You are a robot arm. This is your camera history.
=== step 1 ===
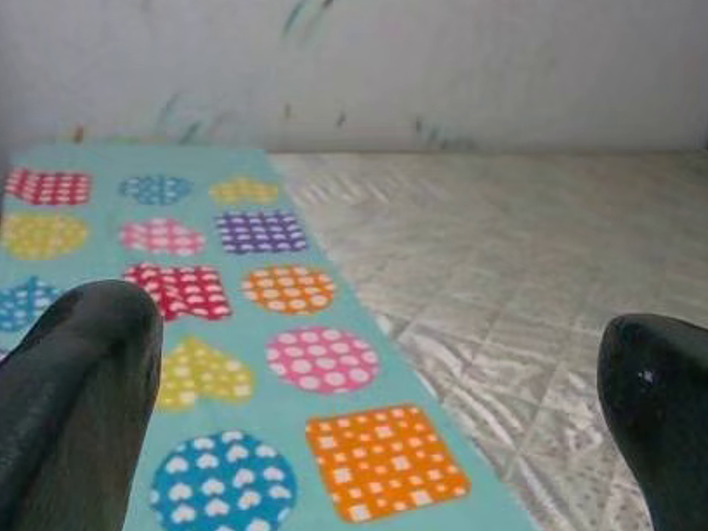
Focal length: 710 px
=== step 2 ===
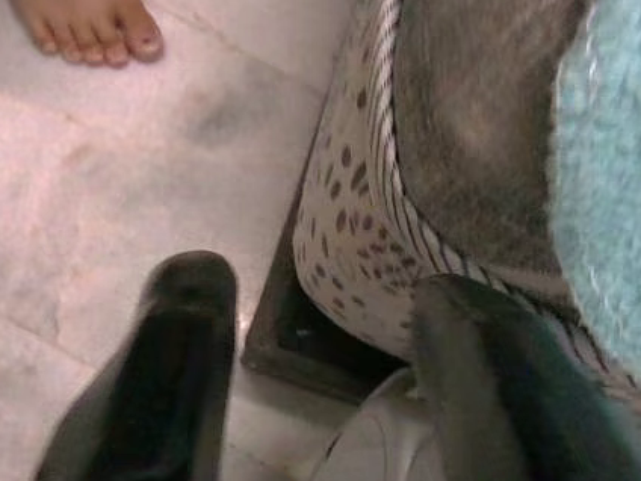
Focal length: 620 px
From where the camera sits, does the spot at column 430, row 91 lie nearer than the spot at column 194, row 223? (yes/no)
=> Yes.
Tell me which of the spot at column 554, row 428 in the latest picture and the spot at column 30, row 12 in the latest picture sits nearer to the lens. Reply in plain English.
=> Looks like the spot at column 554, row 428 in the latest picture.
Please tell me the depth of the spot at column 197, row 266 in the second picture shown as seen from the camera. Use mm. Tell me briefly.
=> Depth: 104 mm.
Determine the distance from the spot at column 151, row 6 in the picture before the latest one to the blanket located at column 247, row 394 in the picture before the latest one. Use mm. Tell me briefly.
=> ~851 mm
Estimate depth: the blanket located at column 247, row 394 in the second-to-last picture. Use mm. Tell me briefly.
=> Estimated at 748 mm.
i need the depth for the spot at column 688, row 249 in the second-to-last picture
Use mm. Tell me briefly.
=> Approximately 1270 mm.
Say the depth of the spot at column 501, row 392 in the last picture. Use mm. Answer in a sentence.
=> The spot at column 501, row 392 in the last picture sits about 71 mm away.
